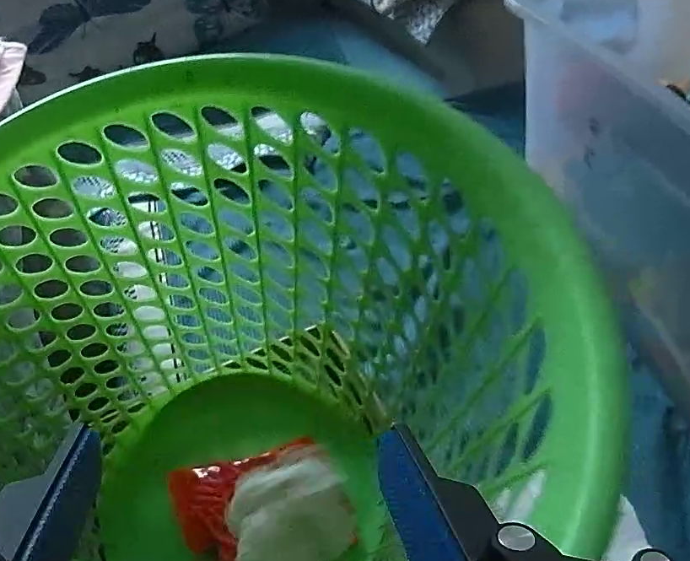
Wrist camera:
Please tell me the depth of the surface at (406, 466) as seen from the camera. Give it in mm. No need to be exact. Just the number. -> 103
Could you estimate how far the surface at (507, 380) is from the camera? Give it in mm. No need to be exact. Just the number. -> 175
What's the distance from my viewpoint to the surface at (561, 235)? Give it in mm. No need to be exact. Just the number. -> 154
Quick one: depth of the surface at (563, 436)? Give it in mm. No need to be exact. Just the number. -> 129
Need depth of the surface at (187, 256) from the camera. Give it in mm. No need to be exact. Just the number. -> 279
